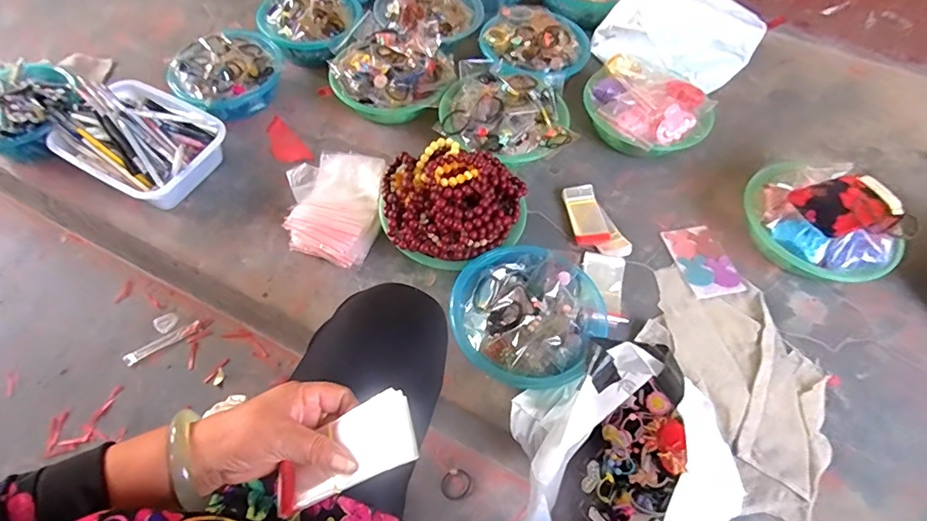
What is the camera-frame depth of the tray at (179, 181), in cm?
90.7
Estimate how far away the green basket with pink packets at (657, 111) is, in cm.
94.3
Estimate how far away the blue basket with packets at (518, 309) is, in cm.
73.9
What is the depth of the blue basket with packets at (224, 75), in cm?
100.1
